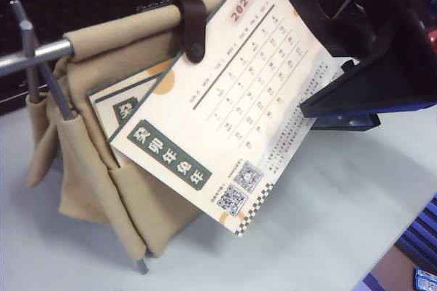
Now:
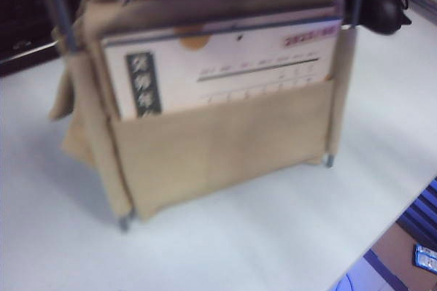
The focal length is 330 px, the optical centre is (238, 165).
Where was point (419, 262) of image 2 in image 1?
[419, 286]
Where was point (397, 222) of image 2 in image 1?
[396, 246]
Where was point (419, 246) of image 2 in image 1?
[418, 270]
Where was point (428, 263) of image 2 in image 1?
[429, 287]
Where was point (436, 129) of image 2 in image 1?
[428, 157]
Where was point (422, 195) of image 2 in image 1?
[420, 218]
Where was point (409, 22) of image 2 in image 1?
hidden
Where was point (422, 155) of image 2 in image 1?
[414, 183]
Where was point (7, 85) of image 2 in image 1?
[12, 118]
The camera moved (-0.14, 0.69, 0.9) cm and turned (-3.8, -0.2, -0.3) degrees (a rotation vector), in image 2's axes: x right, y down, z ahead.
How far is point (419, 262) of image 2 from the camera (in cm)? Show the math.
Same point in image 1: (419, 286)
Lens distortion: small
Corrected for the turn = (419, 286) rotated by (3.8, 0.2, 0.3) degrees = (416, 263)
Shift in x = 416 − 419 = -3 px, too small to triangulate
Depth ≈ 108.7 cm
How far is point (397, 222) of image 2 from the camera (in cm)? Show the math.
Same point in image 1: (396, 246)
Lens distortion: small
Corrected for the turn = (396, 246) rotated by (3.8, 0.2, 0.3) degrees = (395, 224)
Shift in x = 395 − 397 = -2 px, too small to triangulate
Depth ≈ 121.2 cm
